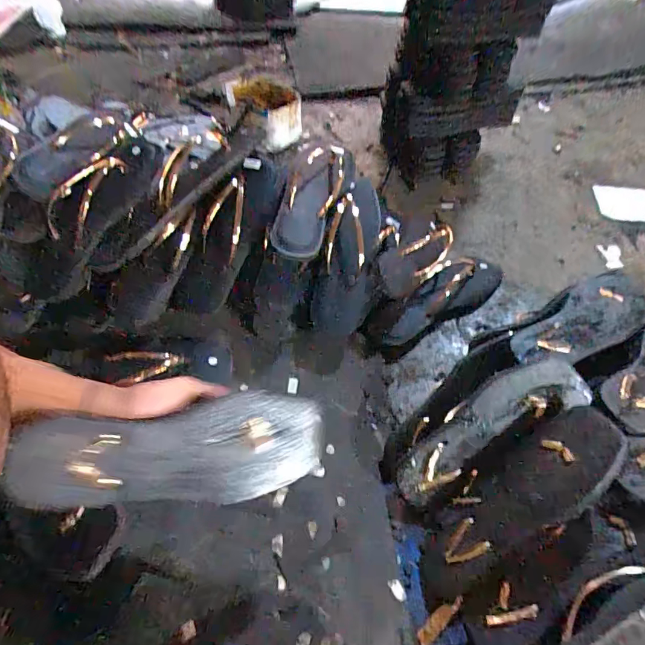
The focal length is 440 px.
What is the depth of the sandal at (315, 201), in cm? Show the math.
Opposite edges: (339, 146), (283, 257)
Actual span ≈ 18.4 cm
Span in pixels = √((339 − 283)² + (257 − 146)²) = 124 px
Depth = focal length × actual span / span in pixels = 440 × 18.4 / 124 = 65.3 cm
